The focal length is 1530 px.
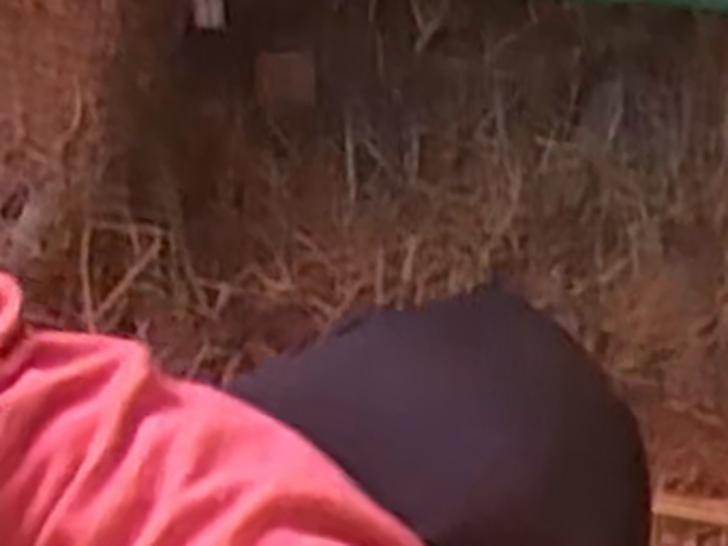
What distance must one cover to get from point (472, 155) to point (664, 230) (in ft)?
0.46

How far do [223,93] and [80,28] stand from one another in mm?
118

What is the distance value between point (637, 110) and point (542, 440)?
2.251 ft

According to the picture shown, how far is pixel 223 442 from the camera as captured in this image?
0.37 metres

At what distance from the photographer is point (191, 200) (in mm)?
996

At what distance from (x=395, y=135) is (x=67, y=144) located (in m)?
0.23

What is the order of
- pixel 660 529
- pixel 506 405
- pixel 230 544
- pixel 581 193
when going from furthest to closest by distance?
pixel 581 193
pixel 660 529
pixel 506 405
pixel 230 544

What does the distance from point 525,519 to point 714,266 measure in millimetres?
591

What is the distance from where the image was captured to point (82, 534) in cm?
34.8

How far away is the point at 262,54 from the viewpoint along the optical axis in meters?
1.04

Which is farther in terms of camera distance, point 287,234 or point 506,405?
point 287,234

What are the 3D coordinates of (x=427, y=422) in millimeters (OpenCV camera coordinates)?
(18, 42, 428)

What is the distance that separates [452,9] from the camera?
1.09 meters

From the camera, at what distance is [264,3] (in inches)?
40.54

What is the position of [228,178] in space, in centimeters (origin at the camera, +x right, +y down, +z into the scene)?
(-8.9, -6.2, 101.2)

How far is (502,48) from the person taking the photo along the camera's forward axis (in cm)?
103.0

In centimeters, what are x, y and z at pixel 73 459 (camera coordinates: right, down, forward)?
(-6.6, 4.2, 35.5)

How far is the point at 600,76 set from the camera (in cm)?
109.0

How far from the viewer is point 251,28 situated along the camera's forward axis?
104.0cm

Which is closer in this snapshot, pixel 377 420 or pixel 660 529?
pixel 377 420

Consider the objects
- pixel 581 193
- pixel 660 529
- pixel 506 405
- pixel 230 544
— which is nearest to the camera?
pixel 230 544

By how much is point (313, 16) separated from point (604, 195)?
22.8cm
